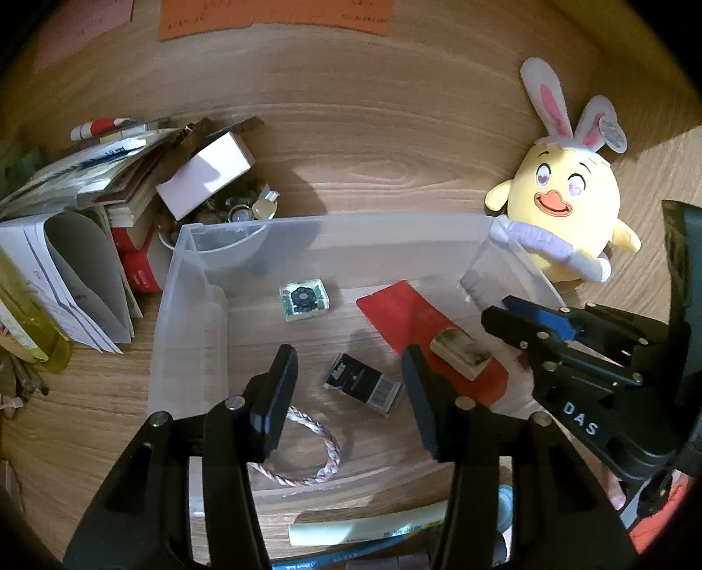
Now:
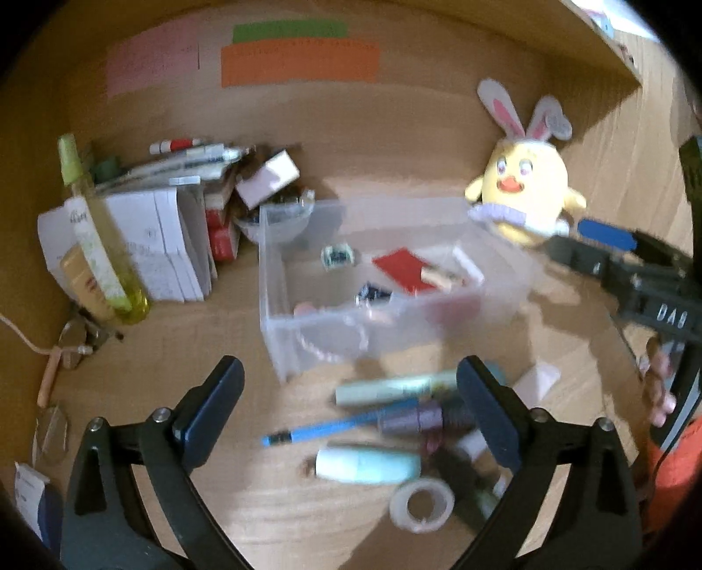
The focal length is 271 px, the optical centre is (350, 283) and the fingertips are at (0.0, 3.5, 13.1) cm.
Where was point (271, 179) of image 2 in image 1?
[207, 177]
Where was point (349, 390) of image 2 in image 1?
[307, 530]
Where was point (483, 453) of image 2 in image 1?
out of view
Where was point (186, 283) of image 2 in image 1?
[94, 332]
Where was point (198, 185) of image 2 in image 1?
[77, 205]
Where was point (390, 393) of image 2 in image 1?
[365, 535]
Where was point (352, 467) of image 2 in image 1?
out of view
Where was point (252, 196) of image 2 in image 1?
[180, 203]
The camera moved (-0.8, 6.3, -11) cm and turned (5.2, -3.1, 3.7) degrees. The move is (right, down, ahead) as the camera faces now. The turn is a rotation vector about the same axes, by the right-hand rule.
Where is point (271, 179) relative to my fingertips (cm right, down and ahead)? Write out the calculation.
In image 1: (207, 177)
Lens distortion: too large to triangulate
Depth by eye ≈ 28.7 cm
Right of the camera ≈ -9.1 cm
Down from the camera ≈ -12.0 cm
Offset = (right, down, depth) − fingertips = (-9.1, -12.0, 28.7) − (0.0, 3.5, 13.1) = (-9.1, -15.5, 15.6) cm
Between the fingers? no
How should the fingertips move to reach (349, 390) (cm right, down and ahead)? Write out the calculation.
In image 1: (307, 530)
Lens distortion: too large to triangulate
Depth by eye ≈ 19.4 cm
Right of the camera ≈ -0.1 cm
Down from the camera ≈ 8.1 cm
Offset = (right, down, depth) − fingertips = (-0.1, 8.1, 19.4) − (0.0, 3.5, 13.1) = (-0.1, 4.6, 6.3) cm
Between the fingers? no
